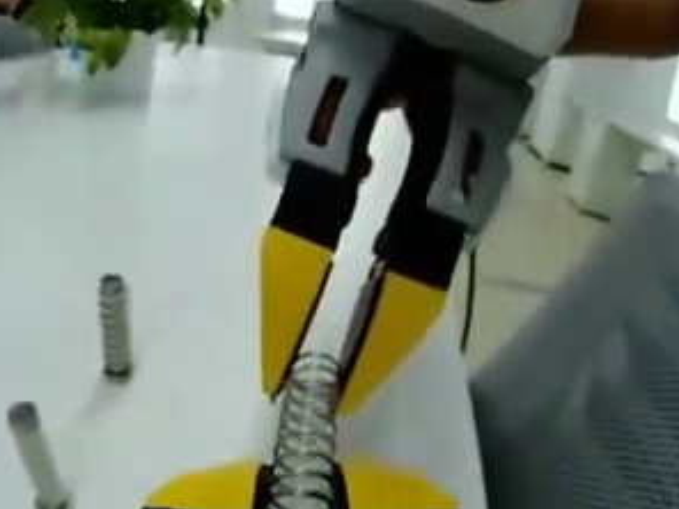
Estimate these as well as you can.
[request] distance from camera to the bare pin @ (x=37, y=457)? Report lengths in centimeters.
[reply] Its depth is about 13.3cm.
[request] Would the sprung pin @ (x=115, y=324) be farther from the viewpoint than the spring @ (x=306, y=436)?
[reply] Yes.
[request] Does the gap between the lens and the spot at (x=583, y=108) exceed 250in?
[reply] No.
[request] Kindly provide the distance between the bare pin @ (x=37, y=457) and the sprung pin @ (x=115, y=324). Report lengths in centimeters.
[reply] That's roughly 8.5cm.
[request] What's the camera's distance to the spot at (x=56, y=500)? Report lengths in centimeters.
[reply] It's about 14.6cm away.
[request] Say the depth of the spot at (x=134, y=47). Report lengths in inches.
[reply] Maybe 27.7in.
